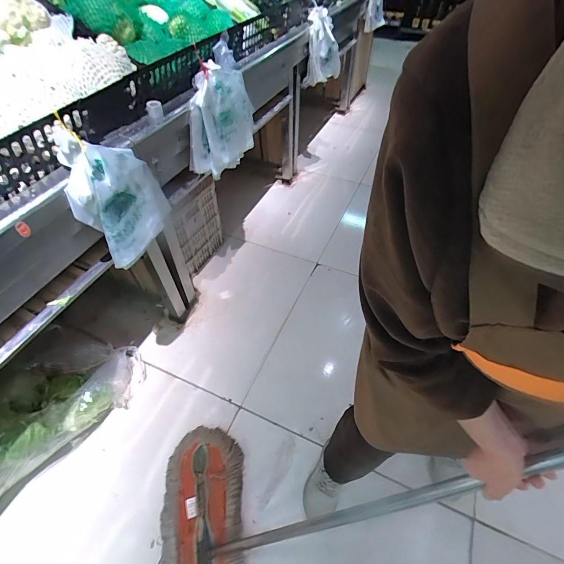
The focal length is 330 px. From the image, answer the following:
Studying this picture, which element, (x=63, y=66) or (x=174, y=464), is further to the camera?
(x=174, y=464)

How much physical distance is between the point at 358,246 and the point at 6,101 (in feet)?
5.446

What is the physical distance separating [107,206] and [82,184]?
70 mm

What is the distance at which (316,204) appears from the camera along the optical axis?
92.90 inches

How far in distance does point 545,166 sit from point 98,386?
4.395ft

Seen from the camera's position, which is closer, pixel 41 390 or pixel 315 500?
pixel 315 500

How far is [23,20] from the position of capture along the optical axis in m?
0.686

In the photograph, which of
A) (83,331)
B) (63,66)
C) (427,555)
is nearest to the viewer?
(63,66)

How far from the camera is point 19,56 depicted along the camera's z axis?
656mm

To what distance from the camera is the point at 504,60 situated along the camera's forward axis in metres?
0.158

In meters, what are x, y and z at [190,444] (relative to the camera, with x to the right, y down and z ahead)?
(-0.314, 0.559, 1.132)

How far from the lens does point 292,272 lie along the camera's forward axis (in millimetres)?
1874

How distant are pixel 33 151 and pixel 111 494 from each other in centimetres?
105.1

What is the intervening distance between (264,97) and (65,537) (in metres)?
1.882

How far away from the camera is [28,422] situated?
952 mm

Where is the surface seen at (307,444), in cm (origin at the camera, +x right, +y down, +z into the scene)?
(9.1, 58.1, 117.5)

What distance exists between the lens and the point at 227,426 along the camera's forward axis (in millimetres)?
1210

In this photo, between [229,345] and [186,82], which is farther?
[229,345]

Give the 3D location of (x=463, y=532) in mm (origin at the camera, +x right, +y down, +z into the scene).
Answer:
(561, 773, 1013)

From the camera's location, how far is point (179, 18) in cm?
105.7

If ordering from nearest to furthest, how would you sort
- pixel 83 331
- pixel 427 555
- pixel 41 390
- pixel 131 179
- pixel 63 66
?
pixel 63 66 < pixel 131 179 < pixel 427 555 < pixel 41 390 < pixel 83 331

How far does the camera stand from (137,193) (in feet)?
2.883

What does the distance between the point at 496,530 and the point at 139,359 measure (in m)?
1.389
